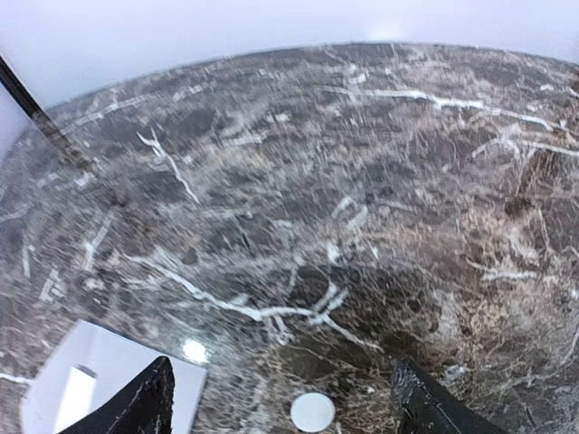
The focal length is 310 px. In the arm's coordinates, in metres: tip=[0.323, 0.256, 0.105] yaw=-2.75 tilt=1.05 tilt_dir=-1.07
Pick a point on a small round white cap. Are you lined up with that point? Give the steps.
Small round white cap: pixel (312, 411)
Spot straight below the gripper: (312, 386)
Gap right in the image ≈ 0.001 m
Gap up in the image ≈ -0.017 m
Image right, in the arm's axes = (cos(yaw), sin(yaw)) = (cos(-2.75), sin(-2.75)) = (-0.924, -0.382)
Image up, in the arm's axes = (-sin(yaw), cos(yaw)) = (0.382, -0.924)
Move = gap right * image right + gap up * image up = 0.001 * (-0.924, -0.382) + (-0.017) * (0.382, -0.924) = (-0.007, 0.015) m
New position = tip + move = (0.323, 0.256) + (-0.007, 0.015) = (0.316, 0.271) m
Length of the move = sqrt((-0.007)^2 + 0.015^2) = 0.017 m
Lined up (within 0.02 m)? 0.017 < 0.02, so yes
